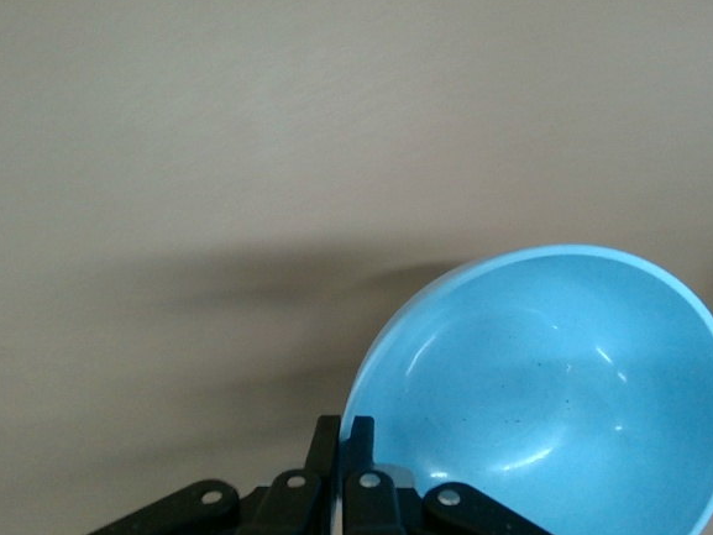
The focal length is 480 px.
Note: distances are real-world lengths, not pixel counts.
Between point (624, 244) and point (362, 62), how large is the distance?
16.9 cm

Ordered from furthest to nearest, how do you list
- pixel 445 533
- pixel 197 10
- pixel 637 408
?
pixel 197 10 > pixel 637 408 > pixel 445 533

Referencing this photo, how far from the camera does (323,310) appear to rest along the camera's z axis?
0.240 m

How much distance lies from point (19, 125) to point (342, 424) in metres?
0.190

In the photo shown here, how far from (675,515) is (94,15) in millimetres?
297

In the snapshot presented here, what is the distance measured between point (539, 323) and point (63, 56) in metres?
0.225

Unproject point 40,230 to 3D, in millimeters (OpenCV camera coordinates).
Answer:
(-142, -17, 219)

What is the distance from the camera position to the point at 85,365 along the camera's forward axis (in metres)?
0.232

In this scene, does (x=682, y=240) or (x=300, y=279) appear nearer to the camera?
(x=300, y=279)

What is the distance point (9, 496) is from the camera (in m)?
0.239

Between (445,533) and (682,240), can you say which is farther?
(682,240)

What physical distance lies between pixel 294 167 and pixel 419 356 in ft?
0.356

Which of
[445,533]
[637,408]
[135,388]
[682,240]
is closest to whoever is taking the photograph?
[445,533]

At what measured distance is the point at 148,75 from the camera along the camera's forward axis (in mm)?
213

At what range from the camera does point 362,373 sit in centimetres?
14.8

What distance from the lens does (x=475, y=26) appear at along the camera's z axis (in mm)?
226

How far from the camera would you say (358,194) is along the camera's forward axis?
0.765 feet

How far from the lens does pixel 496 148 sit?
0.778 feet

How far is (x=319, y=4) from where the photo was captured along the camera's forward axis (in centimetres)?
21.6

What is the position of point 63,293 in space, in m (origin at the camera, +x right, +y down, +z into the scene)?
(-0.135, 0.012, 0.225)

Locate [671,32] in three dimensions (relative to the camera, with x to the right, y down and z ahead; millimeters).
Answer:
(162, -121, 237)
